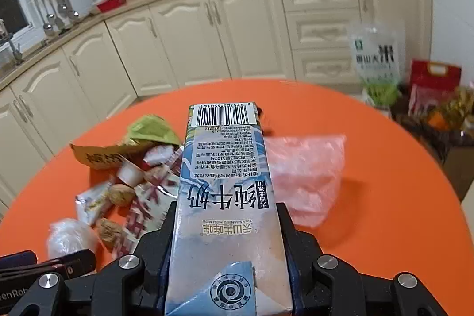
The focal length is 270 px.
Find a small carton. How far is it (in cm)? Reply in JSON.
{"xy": [229, 283], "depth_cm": 7.5}
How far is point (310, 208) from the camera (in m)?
0.190
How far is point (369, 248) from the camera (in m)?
0.170
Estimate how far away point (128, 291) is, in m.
0.068
